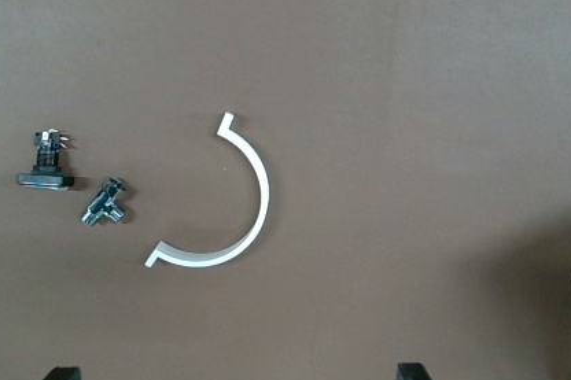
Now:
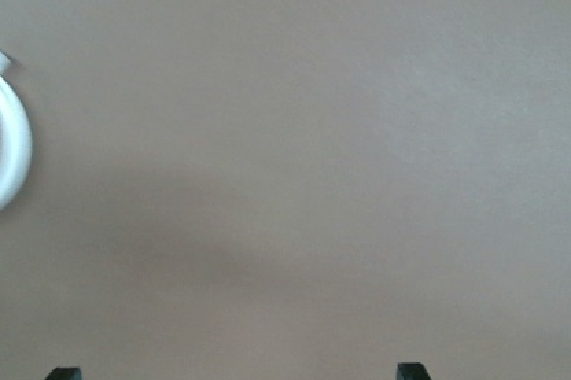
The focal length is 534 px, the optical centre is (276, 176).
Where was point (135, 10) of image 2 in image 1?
[330, 48]
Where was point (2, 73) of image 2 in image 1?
[234, 129]
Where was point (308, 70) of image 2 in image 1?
[483, 56]
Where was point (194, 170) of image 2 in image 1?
[408, 163]
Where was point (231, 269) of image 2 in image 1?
[456, 233]
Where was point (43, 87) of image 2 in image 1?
[270, 130]
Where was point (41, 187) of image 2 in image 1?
[288, 210]
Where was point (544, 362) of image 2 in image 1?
out of view
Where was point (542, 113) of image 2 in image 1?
out of view
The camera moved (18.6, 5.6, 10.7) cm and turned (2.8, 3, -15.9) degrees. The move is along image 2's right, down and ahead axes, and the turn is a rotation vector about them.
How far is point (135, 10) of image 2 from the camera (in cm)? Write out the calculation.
Match in image 1: (330, 48)
Lens distortion: small
With the camera's turn undone = (330, 48) rotated by (-2.8, -3, 15.9) degrees = (331, 91)
Shift in x = 331 - 135 = 196 px
Pixels from centre = 331 - 276 = 55 px
Depth = (focal length * move right - pixels from centre * move ahead) / shift = (534 * 18.6 - 55 * 10.7) / 196 = (9932.4 - 588.5) / 196 = 9343.9 / 196 = 47.7 cm
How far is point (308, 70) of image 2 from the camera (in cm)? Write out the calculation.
Match in image 1: (483, 56)
Lens distortion: small
With the camera's turn undone = (483, 56) rotated by (-2.8, -3, 15.9) degrees = (471, 141)
Shift in x = 471 - 308 = 163 px
Pixels from centre = 471 - 276 = 195 px
Depth = (focal length * move right - pixels from centre * move ahead) / shift = (534 * 18.6 - 195 * 10.7) / 163 = (9932.4 - 2086.5) / 163 = 7845.9 / 163 = 48.1 cm
